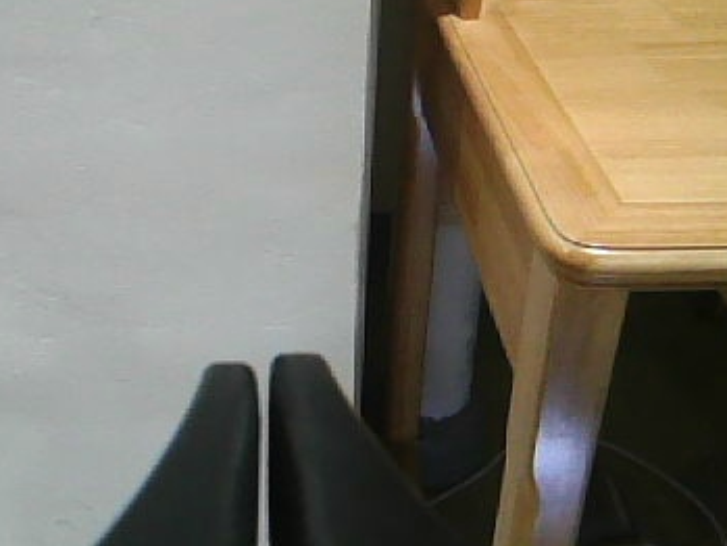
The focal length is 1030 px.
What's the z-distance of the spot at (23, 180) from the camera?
Close to 795 mm.
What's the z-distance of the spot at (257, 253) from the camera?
Close to 777 mm.
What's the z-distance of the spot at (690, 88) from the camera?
Close to 629 mm.
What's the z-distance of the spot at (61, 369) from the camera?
Close to 911 mm.
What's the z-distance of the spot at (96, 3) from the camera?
Close to 723 mm.
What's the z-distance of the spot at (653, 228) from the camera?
Close to 511 mm.
